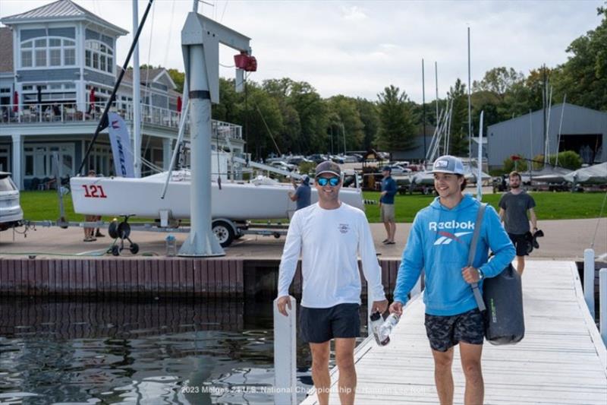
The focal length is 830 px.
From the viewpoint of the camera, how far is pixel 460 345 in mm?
5594

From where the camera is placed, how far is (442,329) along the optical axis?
562 cm

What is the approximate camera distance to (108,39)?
182 feet

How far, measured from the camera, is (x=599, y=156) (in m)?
77.4

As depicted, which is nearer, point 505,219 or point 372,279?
point 372,279

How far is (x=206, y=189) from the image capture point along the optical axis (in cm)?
1730

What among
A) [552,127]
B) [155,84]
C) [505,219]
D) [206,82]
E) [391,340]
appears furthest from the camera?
[552,127]

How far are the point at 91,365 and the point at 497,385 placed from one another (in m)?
5.95

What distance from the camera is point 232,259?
16.7 m

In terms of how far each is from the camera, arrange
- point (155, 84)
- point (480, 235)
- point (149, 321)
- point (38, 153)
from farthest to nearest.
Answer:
point (155, 84), point (38, 153), point (149, 321), point (480, 235)

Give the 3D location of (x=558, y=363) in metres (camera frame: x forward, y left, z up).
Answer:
(8.37, -2.57, -1.62)

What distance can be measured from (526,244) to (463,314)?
7.24 metres

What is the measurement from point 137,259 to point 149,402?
25.5 feet

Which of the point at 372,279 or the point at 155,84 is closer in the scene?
the point at 372,279

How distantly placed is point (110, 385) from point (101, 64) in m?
47.2

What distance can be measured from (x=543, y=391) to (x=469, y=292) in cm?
226

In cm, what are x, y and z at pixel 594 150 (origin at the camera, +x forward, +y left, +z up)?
(7900, -2761, 497)

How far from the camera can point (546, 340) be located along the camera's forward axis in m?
9.48

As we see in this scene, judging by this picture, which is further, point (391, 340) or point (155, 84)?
point (155, 84)

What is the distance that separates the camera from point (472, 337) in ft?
18.1

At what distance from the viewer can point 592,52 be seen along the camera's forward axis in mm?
73500

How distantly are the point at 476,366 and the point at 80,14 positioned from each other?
49.0 m

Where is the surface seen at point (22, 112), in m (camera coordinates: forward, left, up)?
(49.03, 16.55, 5.27)
